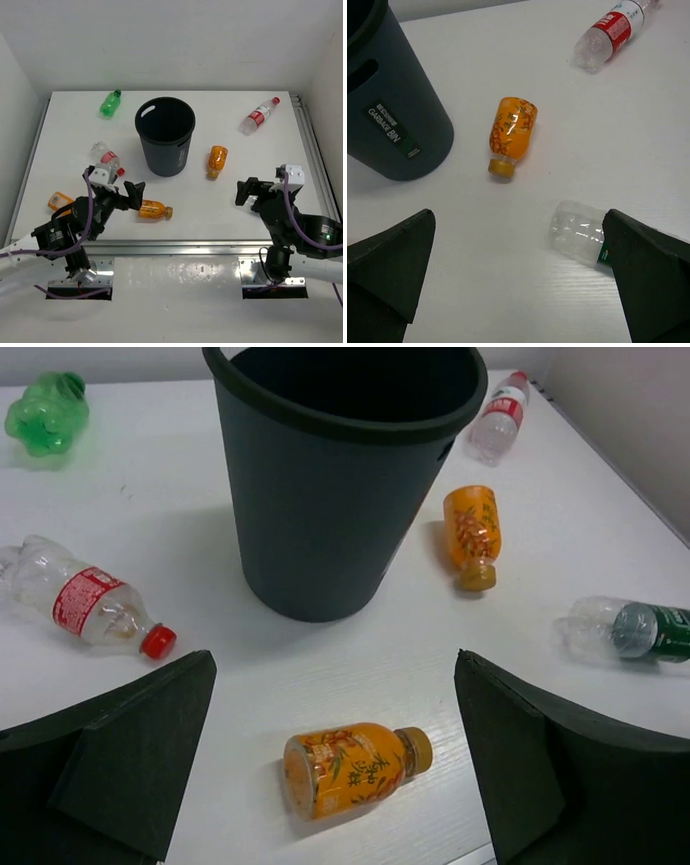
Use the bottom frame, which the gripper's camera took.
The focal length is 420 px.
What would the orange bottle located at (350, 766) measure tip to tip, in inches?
Approximately 4.9 in.
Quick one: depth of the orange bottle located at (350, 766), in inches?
Approximately 12.2 in.
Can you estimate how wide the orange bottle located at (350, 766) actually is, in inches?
Approximately 2.3 in.
